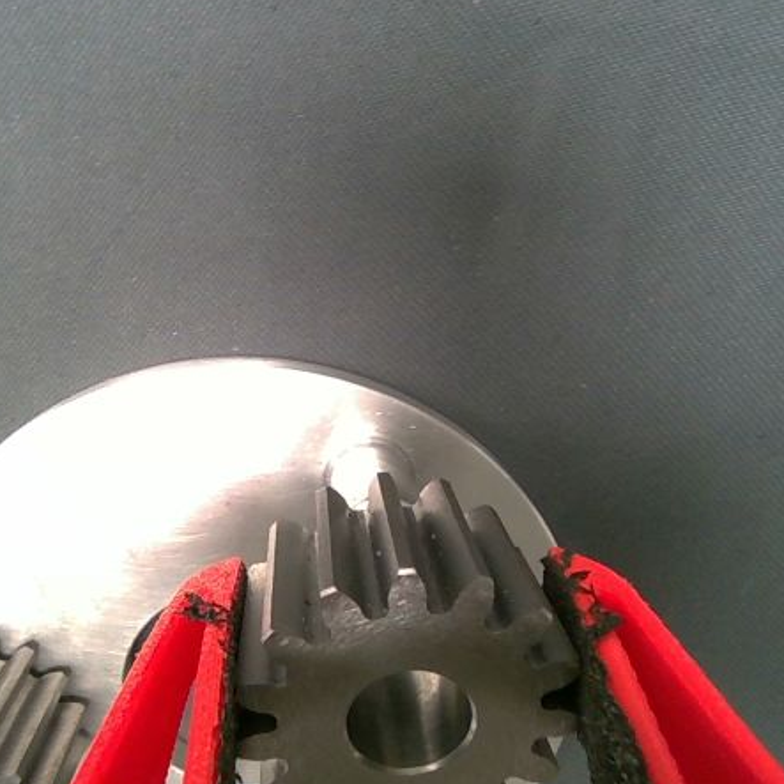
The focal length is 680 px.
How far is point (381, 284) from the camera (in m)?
0.13
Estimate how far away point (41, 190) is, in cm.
11.8
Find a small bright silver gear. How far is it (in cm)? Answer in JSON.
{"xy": [407, 648], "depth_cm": 7.6}
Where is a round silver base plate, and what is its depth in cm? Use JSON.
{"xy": [160, 475], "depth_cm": 12.8}
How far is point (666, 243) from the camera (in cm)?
12.6
